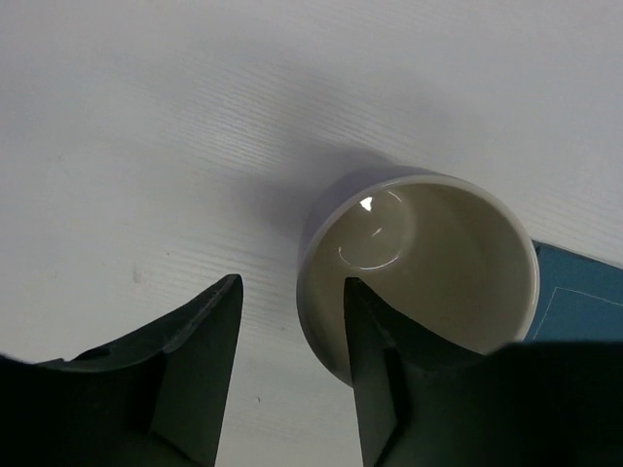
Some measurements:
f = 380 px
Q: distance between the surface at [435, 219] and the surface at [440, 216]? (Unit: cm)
0.4cm
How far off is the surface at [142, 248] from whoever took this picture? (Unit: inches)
8.8in
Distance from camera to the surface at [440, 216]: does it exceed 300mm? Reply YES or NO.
NO
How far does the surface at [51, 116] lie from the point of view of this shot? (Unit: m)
0.205m
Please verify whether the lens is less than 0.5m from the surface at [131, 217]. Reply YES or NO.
YES
